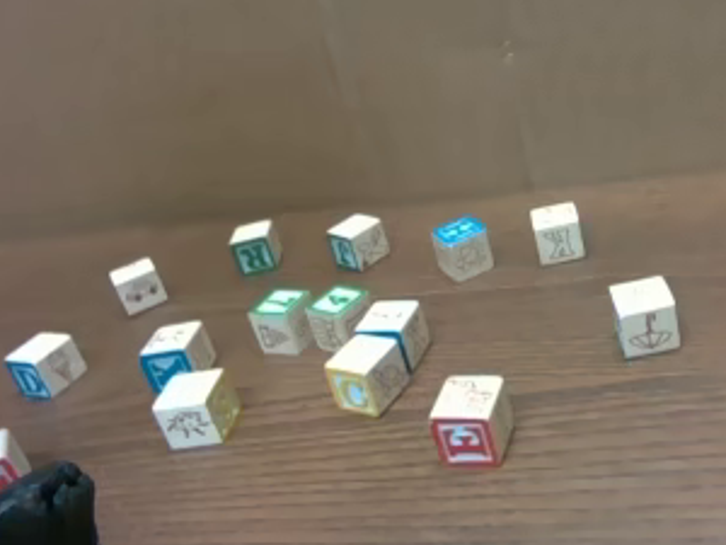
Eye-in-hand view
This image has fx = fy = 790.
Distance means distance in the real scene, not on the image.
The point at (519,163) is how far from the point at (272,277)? 22 cm.
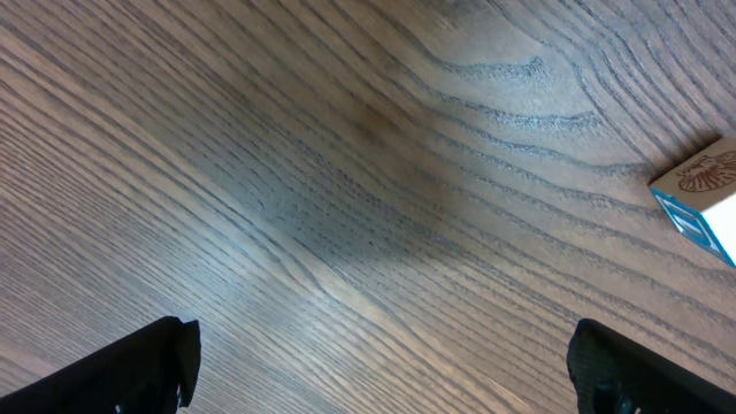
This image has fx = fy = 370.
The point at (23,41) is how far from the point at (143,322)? 14 cm.
